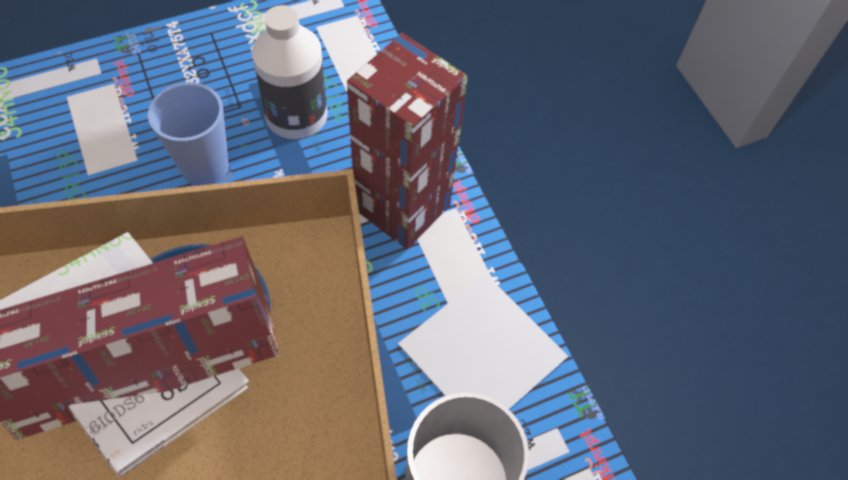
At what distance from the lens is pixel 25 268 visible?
0.756m

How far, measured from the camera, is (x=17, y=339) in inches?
24.11

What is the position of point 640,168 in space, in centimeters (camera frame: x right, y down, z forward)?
(52.6, -17.4, 197.7)

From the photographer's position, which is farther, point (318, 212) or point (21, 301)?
point (318, 212)

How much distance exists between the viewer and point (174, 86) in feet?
2.480

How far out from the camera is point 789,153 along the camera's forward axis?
6.618 feet

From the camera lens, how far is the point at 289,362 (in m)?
0.722

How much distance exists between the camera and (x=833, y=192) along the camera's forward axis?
196.5 centimetres

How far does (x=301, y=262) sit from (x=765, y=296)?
137.4 centimetres

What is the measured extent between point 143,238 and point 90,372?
0.192 meters

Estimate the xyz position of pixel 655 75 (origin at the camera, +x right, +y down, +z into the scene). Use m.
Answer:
(0.604, -0.430, 2.123)

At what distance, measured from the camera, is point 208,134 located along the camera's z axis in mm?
735

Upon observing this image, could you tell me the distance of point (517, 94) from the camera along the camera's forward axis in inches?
81.62

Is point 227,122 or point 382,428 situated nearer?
point 382,428

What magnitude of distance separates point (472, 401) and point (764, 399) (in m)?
1.297

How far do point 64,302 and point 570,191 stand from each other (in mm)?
1455

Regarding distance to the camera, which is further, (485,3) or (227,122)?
(485,3)
